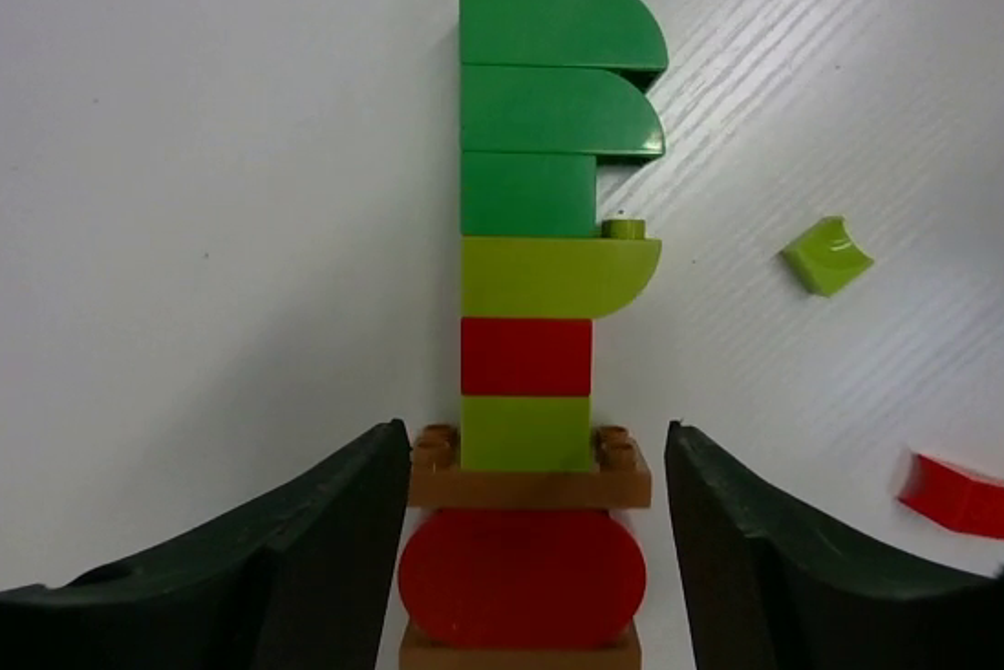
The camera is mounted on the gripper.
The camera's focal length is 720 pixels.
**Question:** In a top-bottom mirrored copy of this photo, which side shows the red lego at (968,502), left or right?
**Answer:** right

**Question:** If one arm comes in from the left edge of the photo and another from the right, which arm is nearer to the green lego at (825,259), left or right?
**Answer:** right

